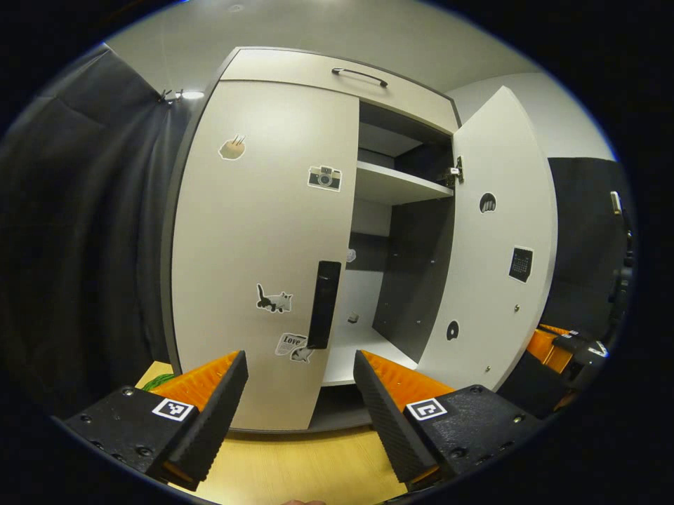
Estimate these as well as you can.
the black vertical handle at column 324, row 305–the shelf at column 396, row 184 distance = 30 cm
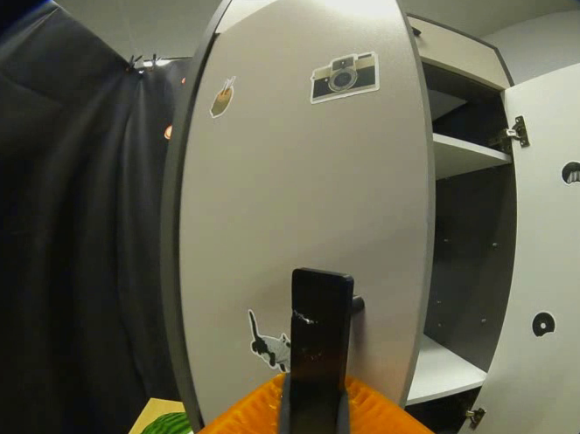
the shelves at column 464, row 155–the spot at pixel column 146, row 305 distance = 94 cm
